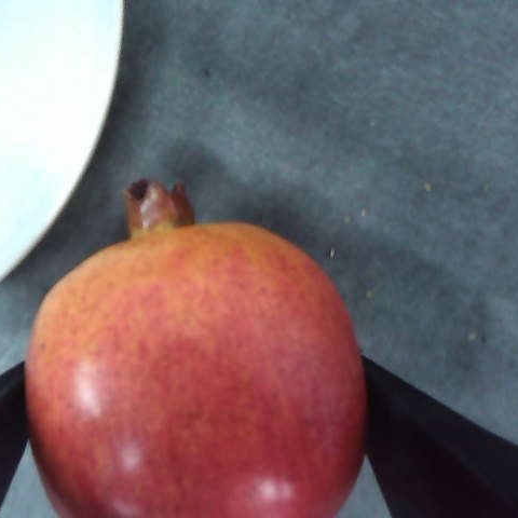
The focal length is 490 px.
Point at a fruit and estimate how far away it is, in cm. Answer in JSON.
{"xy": [195, 378], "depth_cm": 8.0}
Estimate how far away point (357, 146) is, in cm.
14.5
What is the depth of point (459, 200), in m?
0.142
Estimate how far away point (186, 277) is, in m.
0.088
